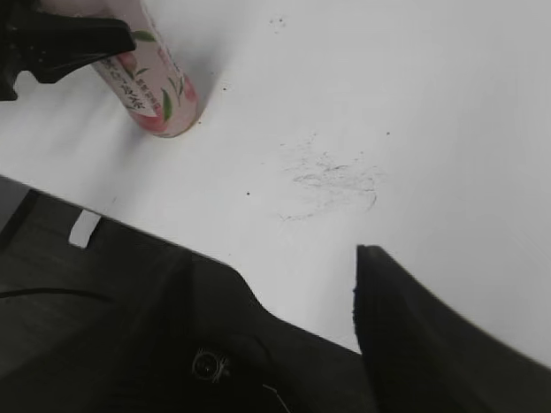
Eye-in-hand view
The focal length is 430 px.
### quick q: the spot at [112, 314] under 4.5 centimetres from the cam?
No

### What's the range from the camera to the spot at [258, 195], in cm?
39.2 centimetres

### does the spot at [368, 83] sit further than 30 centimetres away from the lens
Yes

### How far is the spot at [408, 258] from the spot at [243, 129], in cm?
19.4 centimetres

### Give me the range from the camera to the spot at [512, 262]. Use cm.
33.7 centimetres

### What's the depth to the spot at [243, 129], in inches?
16.6 inches

